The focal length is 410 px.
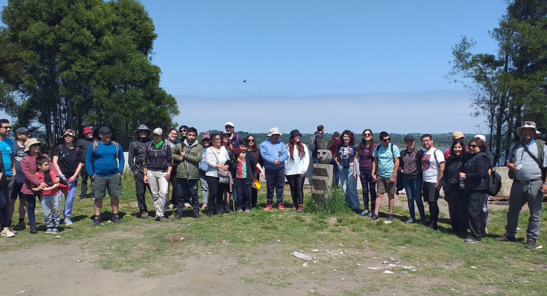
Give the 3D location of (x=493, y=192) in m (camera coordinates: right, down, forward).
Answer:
(3.57, 0.72, 6.56)

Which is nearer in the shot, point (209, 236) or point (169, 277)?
point (169, 277)

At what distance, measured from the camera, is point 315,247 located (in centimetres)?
642

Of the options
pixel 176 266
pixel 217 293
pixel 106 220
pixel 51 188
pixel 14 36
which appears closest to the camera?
pixel 217 293

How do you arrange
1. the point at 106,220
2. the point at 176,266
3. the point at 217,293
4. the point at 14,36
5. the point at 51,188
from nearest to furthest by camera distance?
the point at 217,293 < the point at 176,266 < the point at 51,188 < the point at 106,220 < the point at 14,36

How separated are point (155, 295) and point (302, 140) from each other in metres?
5.89

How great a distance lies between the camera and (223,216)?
8586mm

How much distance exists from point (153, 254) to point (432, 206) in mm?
4938

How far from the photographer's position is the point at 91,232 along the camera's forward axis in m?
7.44

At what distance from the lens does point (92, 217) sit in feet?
28.5

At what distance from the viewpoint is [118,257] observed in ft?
19.3

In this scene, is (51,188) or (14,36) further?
(14,36)

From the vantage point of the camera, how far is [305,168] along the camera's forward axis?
911cm

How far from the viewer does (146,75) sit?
23953mm

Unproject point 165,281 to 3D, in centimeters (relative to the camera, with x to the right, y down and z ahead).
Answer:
(-127, 158, 489)

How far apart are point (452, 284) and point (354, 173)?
4.15 meters

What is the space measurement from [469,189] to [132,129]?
22215 millimetres

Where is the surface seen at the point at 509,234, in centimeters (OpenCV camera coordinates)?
(390, 143, 667)

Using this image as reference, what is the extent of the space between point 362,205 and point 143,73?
700 inches

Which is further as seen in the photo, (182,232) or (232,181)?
(232,181)

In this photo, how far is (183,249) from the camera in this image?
6307 mm

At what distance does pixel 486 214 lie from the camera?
6.83m

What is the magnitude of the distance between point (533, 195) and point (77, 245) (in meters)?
7.12
